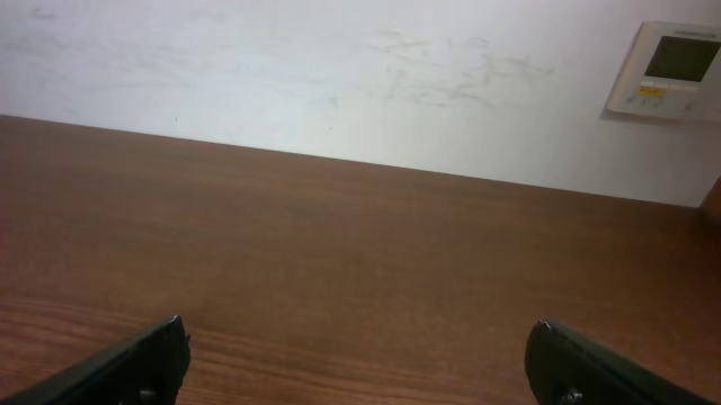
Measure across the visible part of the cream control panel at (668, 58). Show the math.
True span ≈ 13.0 cm
Edge pixels: (663, 118), (672, 24)
Span in the image = sqrt((672 - 663)^2 + (118 - 24)^2) = 94 px
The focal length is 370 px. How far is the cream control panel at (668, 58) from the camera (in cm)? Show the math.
Depth = focal length * true span / span in the image = 370 * 13.0 / 94 = 51.2 cm
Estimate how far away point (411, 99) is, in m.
0.569
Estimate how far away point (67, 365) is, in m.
0.259
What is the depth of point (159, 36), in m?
0.556
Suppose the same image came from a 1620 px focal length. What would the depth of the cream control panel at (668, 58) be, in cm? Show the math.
Depth = focal length * true span / span in the image = 1620 * 13.0 / 94 = 224.0 cm
